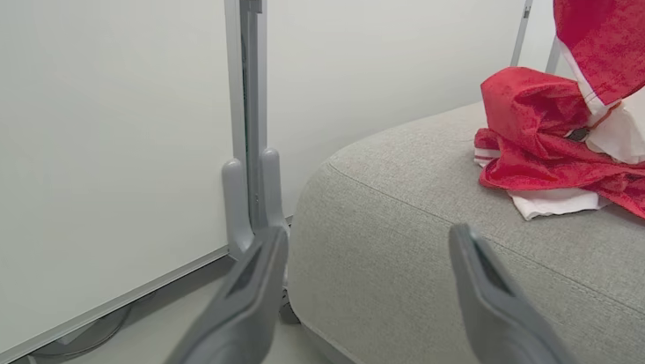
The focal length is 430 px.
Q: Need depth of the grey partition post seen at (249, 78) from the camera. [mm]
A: 734
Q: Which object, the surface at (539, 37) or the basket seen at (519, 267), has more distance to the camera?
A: no basket visible
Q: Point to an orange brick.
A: no orange brick visible
